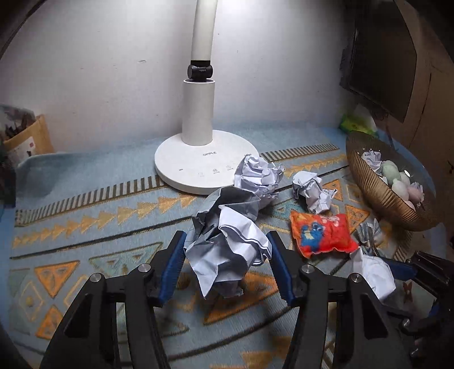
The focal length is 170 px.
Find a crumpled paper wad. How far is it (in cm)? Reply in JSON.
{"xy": [227, 244], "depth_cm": 8.6}
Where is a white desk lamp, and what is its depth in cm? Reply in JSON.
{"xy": [198, 113], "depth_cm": 22.5}
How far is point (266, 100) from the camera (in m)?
0.335
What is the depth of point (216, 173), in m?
0.214
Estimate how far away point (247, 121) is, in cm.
35.0
